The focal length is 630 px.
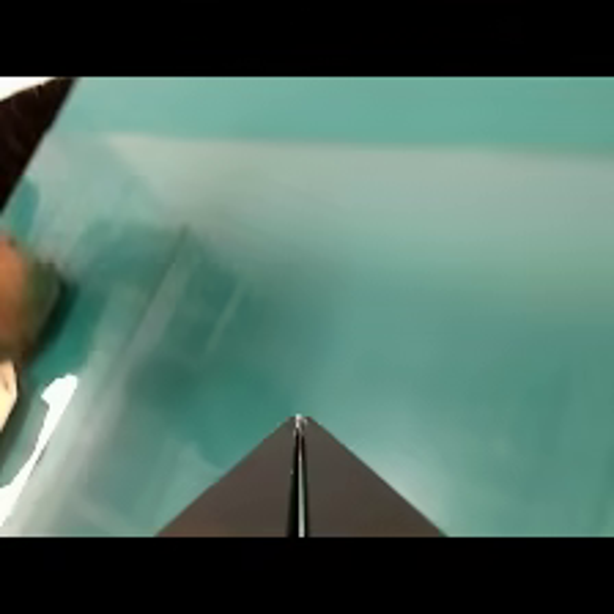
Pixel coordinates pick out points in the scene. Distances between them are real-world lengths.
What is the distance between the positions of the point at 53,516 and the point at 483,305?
1.568 ft

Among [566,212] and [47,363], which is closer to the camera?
[566,212]

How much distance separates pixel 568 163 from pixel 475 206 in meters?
0.084

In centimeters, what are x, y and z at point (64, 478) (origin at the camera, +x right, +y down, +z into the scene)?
(-21.7, 14.8, 67.5)

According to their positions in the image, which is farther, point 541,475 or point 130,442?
point 130,442

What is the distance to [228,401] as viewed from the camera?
62.5 centimetres

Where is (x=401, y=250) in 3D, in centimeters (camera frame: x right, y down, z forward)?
(13.0, -8.7, 60.3)

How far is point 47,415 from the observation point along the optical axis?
2.375 feet

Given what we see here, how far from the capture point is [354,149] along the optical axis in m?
0.680

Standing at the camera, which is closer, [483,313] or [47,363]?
[483,313]

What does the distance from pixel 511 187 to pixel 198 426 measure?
1.219 ft

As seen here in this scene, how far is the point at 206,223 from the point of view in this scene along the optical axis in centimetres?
74.0

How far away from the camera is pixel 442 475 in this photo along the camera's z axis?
0.505 m

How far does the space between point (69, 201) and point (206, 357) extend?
37.2 cm

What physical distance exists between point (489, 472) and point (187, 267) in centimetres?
40.2

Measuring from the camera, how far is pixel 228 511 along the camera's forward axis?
4.41 inches

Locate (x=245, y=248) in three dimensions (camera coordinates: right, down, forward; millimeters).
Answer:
(-24, -104, 698)

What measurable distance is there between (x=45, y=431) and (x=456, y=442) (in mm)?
455

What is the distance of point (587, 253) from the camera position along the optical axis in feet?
1.698

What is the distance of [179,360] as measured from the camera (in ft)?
2.217

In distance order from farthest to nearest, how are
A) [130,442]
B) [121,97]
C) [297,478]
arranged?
[121,97], [130,442], [297,478]

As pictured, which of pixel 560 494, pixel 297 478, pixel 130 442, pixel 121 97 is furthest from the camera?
pixel 121 97

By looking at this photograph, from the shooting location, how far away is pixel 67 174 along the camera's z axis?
0.911 meters
